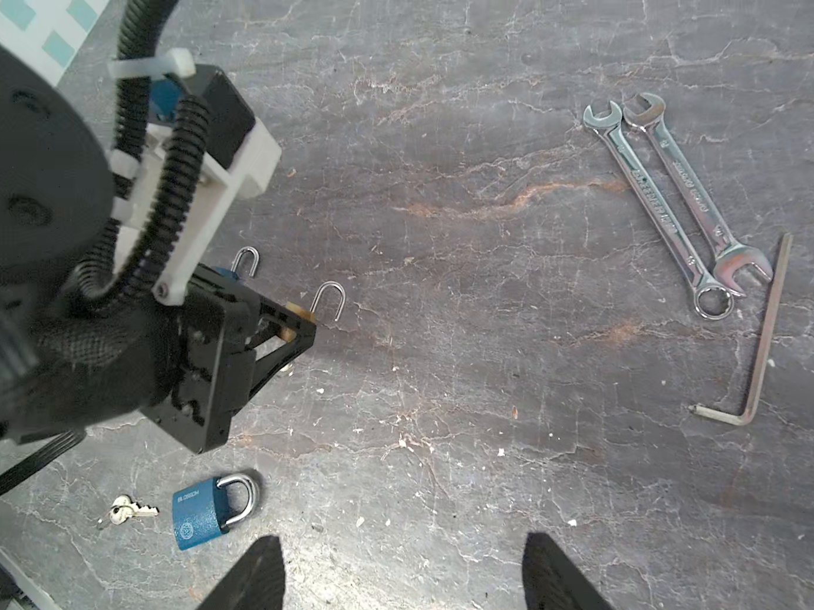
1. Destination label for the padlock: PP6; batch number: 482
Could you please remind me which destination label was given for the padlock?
The destination label given for the padlock is PP6.
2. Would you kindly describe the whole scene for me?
A robot arm with a dark gripper and ribbed black cables reaches in from the left over a grey, veined surface. Padlocks and a small bunch of keys lie on the left side, while two wrenches and an L-shaped hex key rest on the right. The tips of two dark gripper fingers show along the bottom edge.
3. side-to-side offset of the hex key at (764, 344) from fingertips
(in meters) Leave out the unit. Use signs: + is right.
0.210
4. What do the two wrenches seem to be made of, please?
They seem to be made of shiny, silvery metal.
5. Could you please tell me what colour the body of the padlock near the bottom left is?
Blue.
